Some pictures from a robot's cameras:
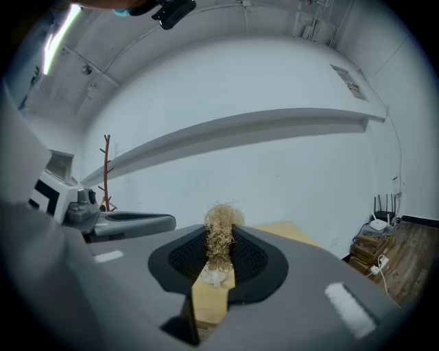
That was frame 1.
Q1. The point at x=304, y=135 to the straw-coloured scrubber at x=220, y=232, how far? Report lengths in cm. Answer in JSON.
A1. {"value_cm": 90.3}

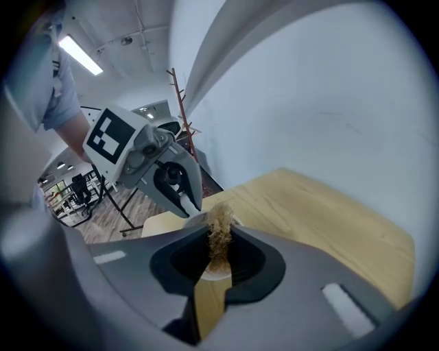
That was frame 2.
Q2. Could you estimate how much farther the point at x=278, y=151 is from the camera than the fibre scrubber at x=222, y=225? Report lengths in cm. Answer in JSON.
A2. {"value_cm": 34.4}

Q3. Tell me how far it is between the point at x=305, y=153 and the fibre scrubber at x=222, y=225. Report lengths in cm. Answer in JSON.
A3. {"value_cm": 40.3}

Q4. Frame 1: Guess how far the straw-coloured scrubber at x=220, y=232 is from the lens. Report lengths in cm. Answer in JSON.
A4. {"value_cm": 9.0}

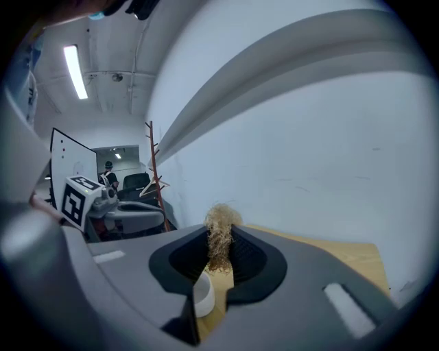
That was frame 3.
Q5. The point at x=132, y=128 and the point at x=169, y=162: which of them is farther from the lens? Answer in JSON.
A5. {"value": "point at x=132, y=128"}

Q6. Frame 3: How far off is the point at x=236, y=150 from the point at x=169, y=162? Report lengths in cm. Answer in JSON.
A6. {"value_cm": 107.6}

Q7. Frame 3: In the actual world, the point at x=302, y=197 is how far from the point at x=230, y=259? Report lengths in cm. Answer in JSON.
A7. {"value_cm": 37.4}

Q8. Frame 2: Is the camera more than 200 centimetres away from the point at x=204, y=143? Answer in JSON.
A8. {"value": false}

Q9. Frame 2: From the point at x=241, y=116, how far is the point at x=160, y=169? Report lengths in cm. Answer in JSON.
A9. {"value_cm": 57.5}

